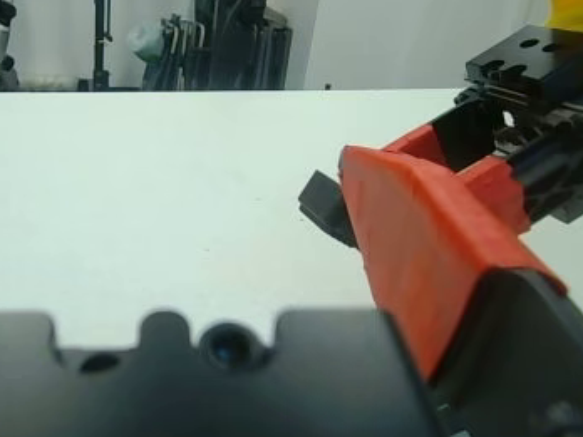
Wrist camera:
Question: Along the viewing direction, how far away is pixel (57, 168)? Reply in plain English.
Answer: Looks like 0.38 metres.

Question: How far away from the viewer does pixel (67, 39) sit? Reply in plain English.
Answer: Its depth is about 2.72 metres.

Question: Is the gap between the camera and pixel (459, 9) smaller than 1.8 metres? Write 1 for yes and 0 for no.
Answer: 0

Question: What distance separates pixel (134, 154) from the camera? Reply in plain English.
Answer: Roughly 0.44 metres.

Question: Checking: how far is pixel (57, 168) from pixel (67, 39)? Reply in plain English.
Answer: Close to 2.78 metres.

